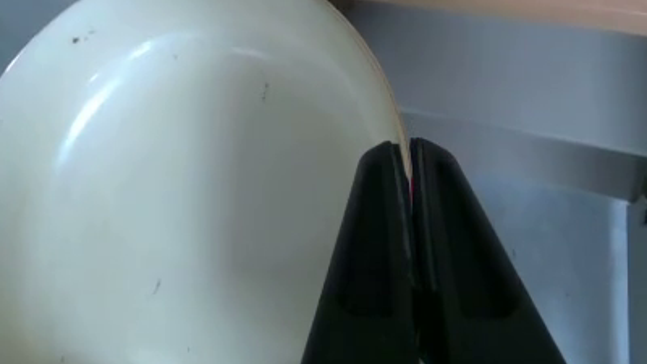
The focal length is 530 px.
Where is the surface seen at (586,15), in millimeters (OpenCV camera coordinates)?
(104, -66, 201)

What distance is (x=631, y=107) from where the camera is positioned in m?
0.473

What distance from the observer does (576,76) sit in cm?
49.3

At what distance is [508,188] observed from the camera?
0.860 metres

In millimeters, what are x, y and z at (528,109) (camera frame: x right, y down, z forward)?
(202, -71, 507)

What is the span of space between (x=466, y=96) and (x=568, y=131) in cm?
10.5

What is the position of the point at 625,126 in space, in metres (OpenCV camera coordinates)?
(0.283, -0.051, 0.474)

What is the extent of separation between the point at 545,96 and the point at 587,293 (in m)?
0.469

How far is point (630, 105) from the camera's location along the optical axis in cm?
47.3

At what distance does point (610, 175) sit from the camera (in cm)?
71.3

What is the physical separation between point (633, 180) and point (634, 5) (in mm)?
602

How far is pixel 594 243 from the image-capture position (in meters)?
0.817

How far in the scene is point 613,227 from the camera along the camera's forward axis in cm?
80.3

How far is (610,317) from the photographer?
2.666 ft

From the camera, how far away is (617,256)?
2.631ft
